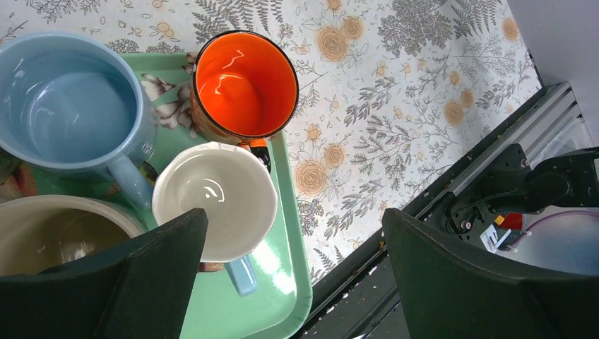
Operator: Which is closer to the gripper's jaws: the blue handle at column 240, row 270, or the orange mug at column 244, row 86?
Robot: blue handle
Operator: What is the remaining forward travel for the fingers to reach the green tray at column 263, row 316, in cm? Number only.
Robot: 1.0
Operator: Where is the green tray at column 263, row 316 left-right relative to the gripper fingers, and how far, in cm?
Robot: 3.9 left
